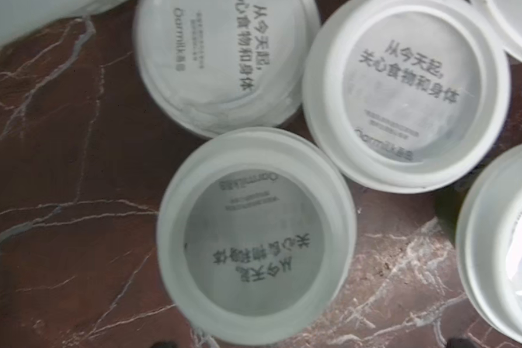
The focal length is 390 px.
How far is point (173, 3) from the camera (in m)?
0.150
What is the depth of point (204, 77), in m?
0.151
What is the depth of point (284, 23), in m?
0.153
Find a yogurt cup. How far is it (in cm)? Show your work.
Location: (258, 219)
Edge pixels: (159, 216), (352, 256)
Span in the image = √((352 − 159)² + (256 − 216)²) = 197 px
Physical span ≈ 6.7 cm
Depth = focal length × physical span / span in the image = 390 × 6.7 / 197 = 13.3 cm
